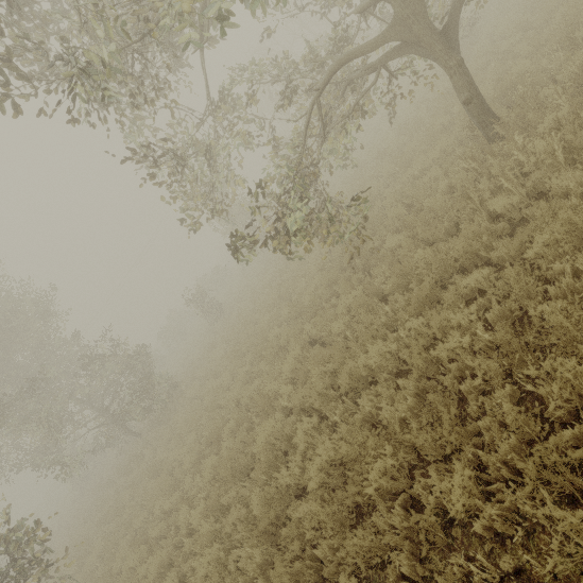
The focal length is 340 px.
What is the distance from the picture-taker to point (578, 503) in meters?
2.84

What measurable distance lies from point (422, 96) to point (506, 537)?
1658cm

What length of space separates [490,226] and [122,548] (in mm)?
14077

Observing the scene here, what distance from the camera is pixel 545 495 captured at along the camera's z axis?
8.48 feet

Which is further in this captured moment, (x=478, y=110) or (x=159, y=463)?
(x=159, y=463)

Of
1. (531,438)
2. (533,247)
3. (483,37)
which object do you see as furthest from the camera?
(483,37)

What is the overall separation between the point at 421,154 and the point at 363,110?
256 centimetres

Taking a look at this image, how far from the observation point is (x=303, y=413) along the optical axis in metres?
7.47

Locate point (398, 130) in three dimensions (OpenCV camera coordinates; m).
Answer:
(4.82, -7.17, 15.32)

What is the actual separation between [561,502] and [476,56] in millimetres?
13339

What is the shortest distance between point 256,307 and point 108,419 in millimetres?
9783

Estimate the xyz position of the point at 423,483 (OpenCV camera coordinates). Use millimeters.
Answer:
(1601, 2337, 3975)

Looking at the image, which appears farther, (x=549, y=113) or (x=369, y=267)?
(x=369, y=267)

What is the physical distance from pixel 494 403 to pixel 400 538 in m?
1.84

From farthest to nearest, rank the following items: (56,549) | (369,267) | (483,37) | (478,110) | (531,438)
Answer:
(56,549)
(483,37)
(369,267)
(478,110)
(531,438)

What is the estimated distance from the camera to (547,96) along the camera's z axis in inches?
261

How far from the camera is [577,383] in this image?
3.17m

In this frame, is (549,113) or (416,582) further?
(549,113)

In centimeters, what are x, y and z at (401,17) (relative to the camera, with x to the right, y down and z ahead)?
(213, -523, 666)

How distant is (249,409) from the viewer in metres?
9.74

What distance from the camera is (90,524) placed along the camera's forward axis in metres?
16.8

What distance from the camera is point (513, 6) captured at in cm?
1240

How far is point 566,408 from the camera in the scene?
3.20 meters
